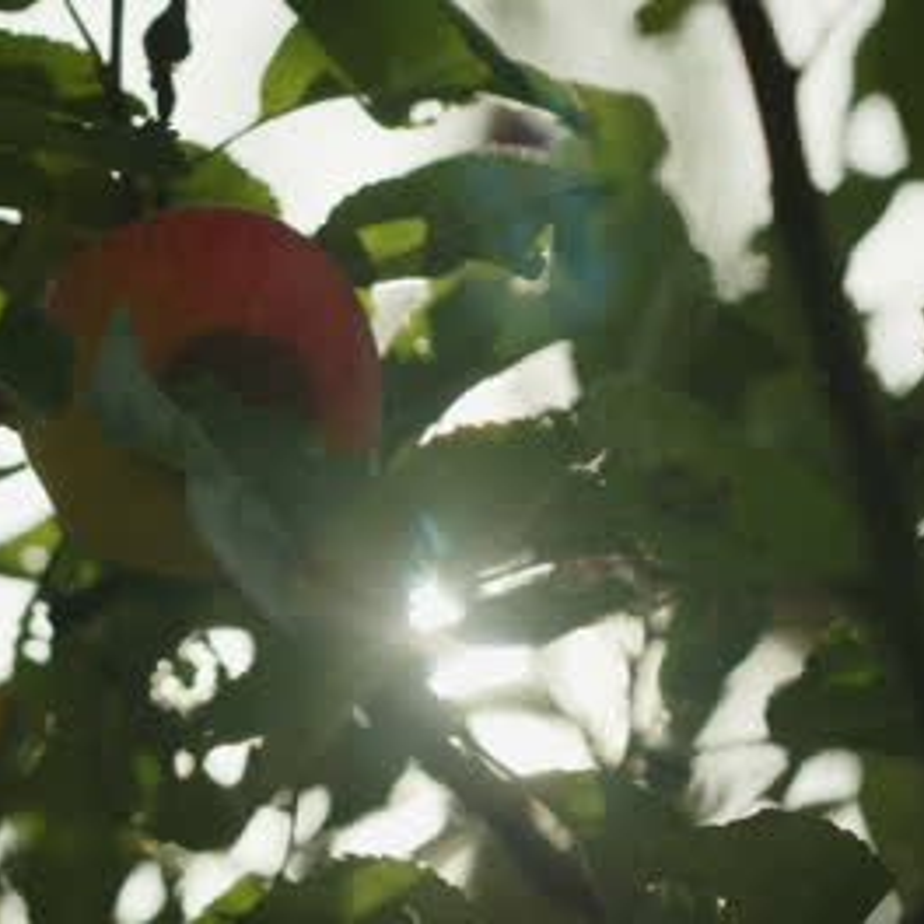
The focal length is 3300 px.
measured depth of the green leaf seen at (204, 481) = 540 mm.
range to the apple seen at (211, 330) = 653 mm.
spatial distance the apple seen at (211, 330) to the green leaf seen at (204, 481) = 116 mm.
the point at (365, 754) depth value = 704 mm.
the point at (232, 278) camera depth = 647 mm.
distance camera to the point at (407, 243) = 701 mm.
